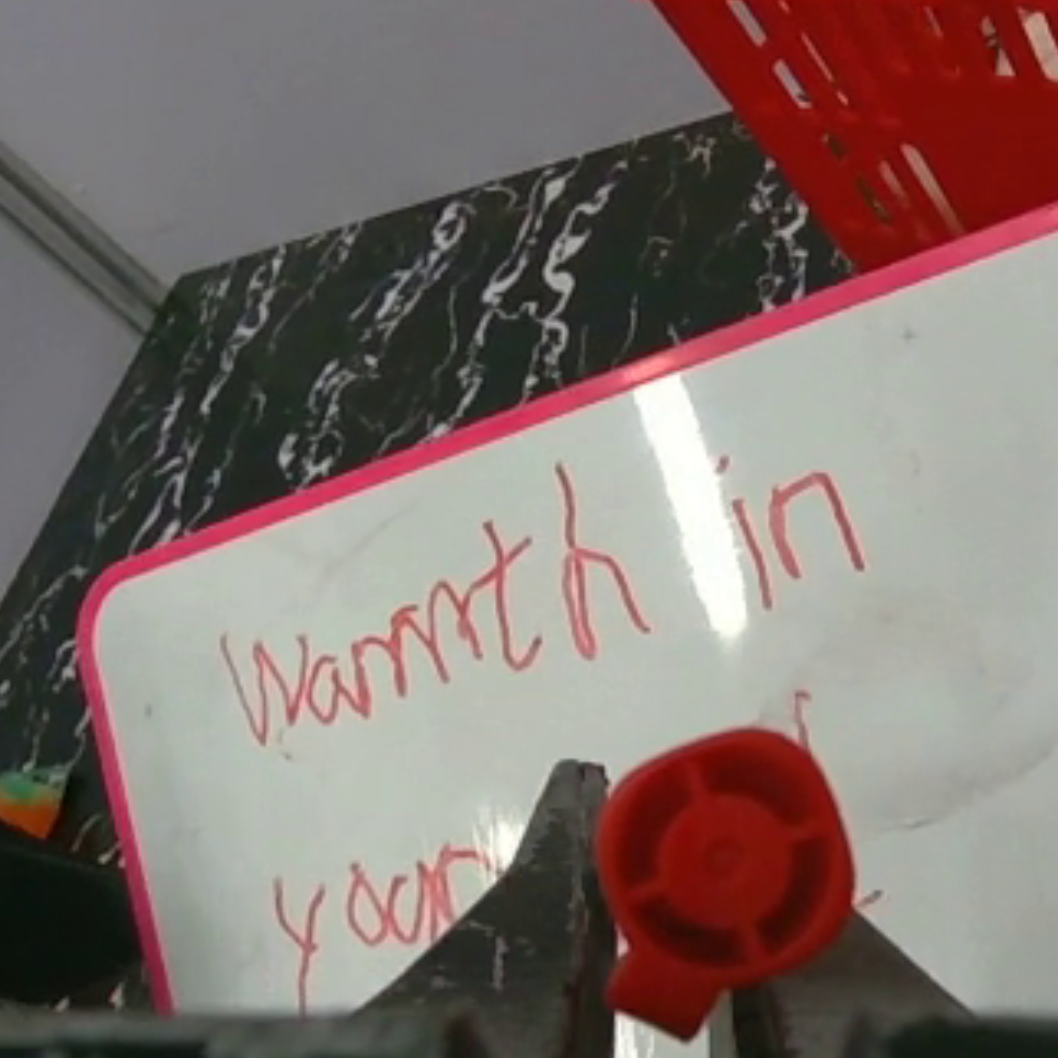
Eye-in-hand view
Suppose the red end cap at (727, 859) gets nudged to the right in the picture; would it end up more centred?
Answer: No
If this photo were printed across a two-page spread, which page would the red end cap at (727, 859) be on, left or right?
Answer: Right
